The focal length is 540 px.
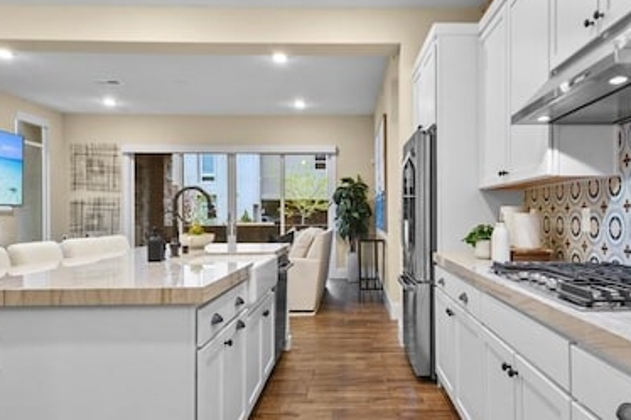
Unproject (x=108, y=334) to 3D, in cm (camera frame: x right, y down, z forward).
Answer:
(-65, 39, 182)

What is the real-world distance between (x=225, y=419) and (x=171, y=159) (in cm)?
790

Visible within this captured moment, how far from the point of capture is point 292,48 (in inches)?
175

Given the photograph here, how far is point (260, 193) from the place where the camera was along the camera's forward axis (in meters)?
9.40

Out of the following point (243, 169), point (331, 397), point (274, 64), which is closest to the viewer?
point (331, 397)

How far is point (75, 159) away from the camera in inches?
369

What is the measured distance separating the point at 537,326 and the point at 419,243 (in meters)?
1.97

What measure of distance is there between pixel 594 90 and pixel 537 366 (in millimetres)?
880

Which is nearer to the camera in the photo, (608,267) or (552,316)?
(552,316)

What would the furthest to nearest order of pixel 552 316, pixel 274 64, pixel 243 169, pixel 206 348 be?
pixel 243 169
pixel 274 64
pixel 206 348
pixel 552 316

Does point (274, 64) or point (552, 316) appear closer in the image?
point (552, 316)

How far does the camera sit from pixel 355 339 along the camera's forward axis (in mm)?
4596

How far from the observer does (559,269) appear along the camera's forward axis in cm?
212

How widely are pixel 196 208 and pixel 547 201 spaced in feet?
24.2

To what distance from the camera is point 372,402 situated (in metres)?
3.14

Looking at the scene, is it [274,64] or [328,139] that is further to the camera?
[328,139]

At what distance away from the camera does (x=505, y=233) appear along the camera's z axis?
264cm

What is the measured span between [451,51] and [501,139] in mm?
768

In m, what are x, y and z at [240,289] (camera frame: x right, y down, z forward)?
(-0.33, 0.35, 2.53)

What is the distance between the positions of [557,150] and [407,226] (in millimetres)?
1751

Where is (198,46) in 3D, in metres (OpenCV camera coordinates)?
(-0.96, -1.36, 4.50)

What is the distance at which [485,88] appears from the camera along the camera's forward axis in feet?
10.3

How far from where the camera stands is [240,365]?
8.31 feet
